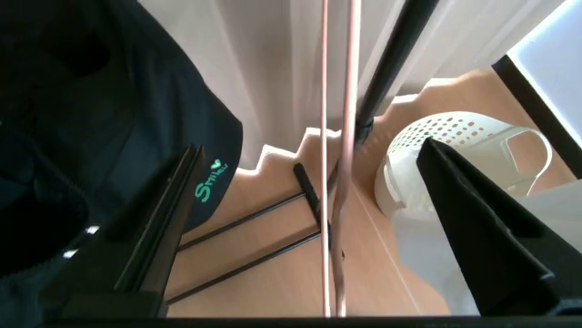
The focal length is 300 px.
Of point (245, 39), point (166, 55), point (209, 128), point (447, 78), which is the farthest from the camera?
point (447, 78)

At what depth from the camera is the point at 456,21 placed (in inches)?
32.76

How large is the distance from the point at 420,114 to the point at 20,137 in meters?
1.344

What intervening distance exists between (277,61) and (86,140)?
0.452 metres

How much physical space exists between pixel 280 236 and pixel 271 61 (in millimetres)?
712

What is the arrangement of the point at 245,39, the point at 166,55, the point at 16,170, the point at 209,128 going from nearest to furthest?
the point at 16,170, the point at 166,55, the point at 209,128, the point at 245,39

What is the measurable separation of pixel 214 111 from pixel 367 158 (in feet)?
2.897

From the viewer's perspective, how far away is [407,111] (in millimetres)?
1312

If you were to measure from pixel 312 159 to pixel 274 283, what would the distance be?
1.666ft

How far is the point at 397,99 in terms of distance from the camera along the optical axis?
4.333 feet

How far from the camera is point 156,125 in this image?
405 millimetres

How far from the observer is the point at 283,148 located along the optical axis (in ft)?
3.873

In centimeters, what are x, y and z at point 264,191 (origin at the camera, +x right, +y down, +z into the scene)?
(-9.9, 11.2, 121.3)

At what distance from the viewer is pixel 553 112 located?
1.188 meters

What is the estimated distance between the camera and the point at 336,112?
111.2 centimetres

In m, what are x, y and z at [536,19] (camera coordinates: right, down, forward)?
(0.872, -0.508, 1.045)

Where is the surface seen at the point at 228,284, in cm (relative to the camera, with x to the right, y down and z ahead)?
(-22.3, 44.9, 110.9)

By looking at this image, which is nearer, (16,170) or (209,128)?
(16,170)

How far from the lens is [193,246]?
1.152 metres

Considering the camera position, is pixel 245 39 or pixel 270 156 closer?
pixel 245 39

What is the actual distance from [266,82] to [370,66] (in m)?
0.312

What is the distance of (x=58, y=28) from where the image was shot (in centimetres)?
23.9

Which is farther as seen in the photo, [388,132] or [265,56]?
[388,132]
